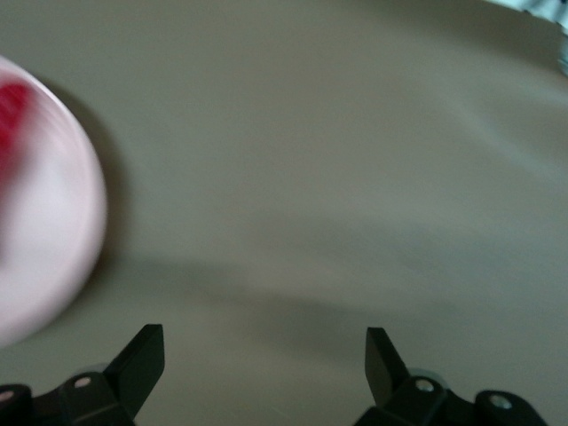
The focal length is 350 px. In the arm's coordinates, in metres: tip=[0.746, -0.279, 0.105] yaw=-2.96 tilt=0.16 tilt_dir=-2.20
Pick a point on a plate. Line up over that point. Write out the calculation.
Plate: at (54, 200)
Spot straight below the gripper: (258, 299)
Error right in the image ≈ -0.146 m
Error up in the image ≈ 0.079 m
Image right, in the arm's axes = (cos(yaw), sin(yaw)) = (cos(-2.96), sin(-2.96)) = (-0.984, -0.181)
Image up, in the arm's axes = (-sin(yaw), cos(yaw)) = (0.181, -0.984)
Move = error right * image right + error up * image up = -0.146 * (-0.984, -0.181) + 0.079 * (0.181, -0.984) = (0.158, -0.051) m
Goal = tip + move = (0.746, -0.279) + (0.158, -0.051) = (0.904, -0.330) m
Length of the move = sqrt(0.158^2 + (-0.051)^2) = 0.166 m
Lined up to begin with (within 0.02 m)? 0.166 >= 0.02, so no
